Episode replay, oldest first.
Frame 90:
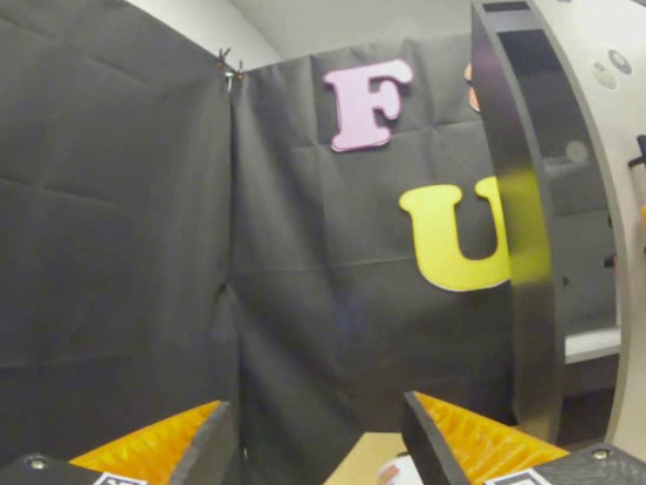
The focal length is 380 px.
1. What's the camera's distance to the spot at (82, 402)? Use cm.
55.1
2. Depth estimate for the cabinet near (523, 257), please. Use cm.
61.0
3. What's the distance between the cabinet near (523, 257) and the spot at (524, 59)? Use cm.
46.3
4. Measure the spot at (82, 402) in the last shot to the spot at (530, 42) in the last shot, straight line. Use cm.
115.6
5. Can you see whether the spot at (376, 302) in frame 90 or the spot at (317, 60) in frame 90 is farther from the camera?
spot at (317, 60) in frame 90
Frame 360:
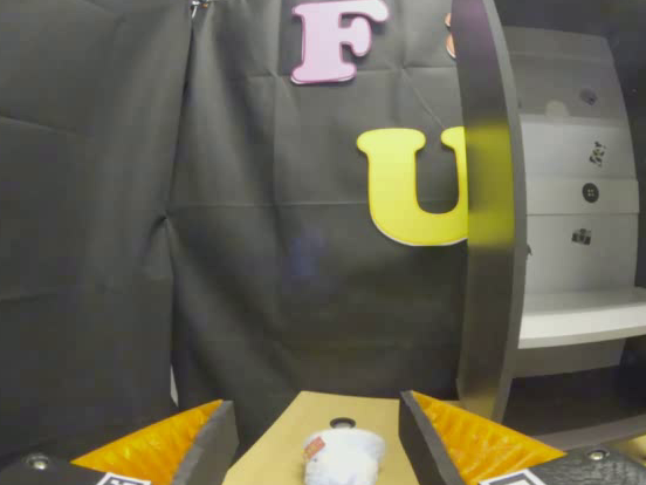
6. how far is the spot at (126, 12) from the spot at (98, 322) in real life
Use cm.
89.4
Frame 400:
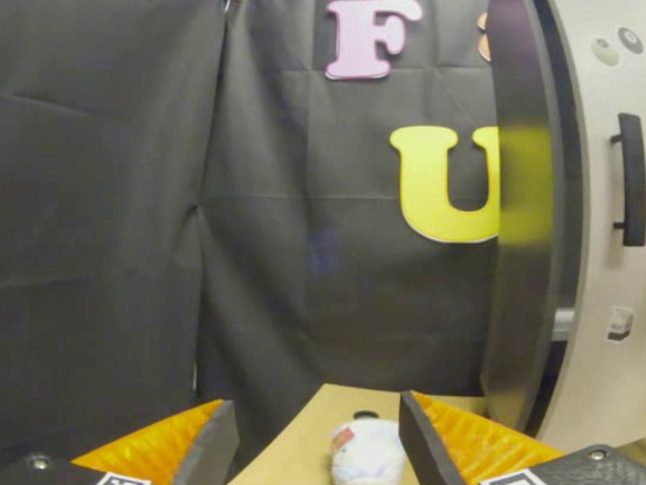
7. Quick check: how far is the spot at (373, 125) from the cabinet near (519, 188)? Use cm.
48.1
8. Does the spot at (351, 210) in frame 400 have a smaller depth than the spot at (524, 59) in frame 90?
no
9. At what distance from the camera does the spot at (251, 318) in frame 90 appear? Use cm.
100.7
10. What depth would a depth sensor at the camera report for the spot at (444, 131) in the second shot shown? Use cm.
85.2
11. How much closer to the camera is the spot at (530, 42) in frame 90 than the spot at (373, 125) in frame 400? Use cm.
37.8
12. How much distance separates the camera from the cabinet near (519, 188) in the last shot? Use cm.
53.6
